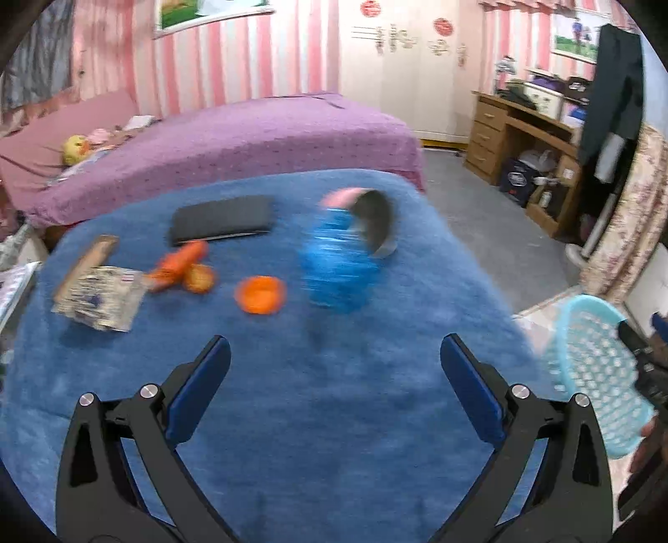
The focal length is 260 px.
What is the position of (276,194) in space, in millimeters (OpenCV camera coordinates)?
(-89, -112, 385)

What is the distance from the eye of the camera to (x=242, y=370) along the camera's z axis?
19.1 centimetres

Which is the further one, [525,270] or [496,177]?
[496,177]

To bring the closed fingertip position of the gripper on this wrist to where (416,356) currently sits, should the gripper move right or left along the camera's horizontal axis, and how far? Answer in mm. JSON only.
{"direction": "right", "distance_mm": 70}

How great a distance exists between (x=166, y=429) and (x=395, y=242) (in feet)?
0.95

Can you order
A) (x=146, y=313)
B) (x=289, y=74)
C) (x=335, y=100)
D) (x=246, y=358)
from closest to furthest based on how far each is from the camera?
(x=246, y=358) < (x=146, y=313) < (x=335, y=100) < (x=289, y=74)

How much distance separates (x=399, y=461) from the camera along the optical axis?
5.46 inches

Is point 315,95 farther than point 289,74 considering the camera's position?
No

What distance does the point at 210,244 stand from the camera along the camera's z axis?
0.31 meters

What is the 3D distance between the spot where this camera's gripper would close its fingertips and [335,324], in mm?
99

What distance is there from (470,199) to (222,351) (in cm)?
180.8

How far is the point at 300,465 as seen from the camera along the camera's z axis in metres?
0.14

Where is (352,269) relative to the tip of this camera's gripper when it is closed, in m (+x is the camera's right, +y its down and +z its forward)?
(0.015, -0.032, 0.077)

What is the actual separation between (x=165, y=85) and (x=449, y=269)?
10.321 feet

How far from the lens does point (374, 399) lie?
176mm

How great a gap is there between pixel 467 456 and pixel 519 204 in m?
2.00

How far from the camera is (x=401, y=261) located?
0.922 ft

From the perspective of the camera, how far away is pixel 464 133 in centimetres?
230.9

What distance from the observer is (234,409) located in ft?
0.54

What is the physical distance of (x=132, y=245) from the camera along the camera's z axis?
30.3 cm

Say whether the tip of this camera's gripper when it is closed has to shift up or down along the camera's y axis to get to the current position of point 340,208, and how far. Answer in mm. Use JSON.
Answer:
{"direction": "up", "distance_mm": 88}

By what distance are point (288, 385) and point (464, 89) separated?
117.46 inches

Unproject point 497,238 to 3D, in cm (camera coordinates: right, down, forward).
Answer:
(89.9, -15.1, 121.0)

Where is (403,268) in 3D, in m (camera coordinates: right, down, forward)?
(0.076, 0.003, 0.273)

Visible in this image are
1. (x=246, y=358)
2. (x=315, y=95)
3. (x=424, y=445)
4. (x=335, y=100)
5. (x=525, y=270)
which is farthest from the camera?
(x=315, y=95)

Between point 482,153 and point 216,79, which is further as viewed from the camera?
point 216,79

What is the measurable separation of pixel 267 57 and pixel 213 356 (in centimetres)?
294.4
